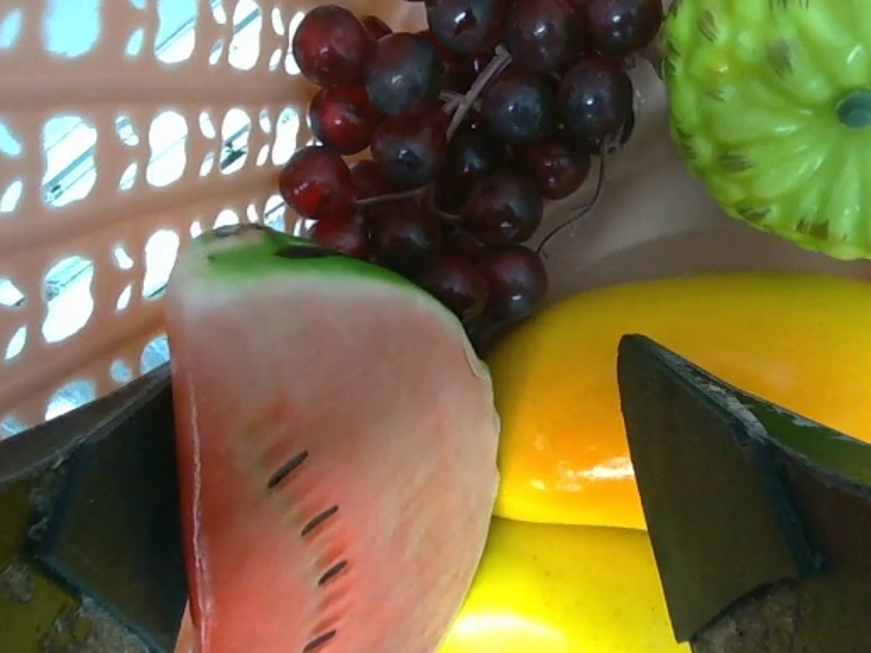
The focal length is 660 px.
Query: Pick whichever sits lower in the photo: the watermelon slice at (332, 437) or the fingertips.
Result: The watermelon slice at (332, 437) is lower in the photo.
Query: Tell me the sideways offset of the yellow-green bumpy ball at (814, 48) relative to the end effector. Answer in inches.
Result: My estimate is 2.6 inches right.
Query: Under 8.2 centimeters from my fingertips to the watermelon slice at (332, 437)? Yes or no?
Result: Yes
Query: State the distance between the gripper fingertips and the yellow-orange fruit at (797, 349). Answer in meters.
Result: 0.080 meters away.
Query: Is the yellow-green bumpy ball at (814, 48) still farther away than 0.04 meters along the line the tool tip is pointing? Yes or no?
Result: No
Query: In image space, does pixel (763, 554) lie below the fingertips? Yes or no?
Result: Yes.
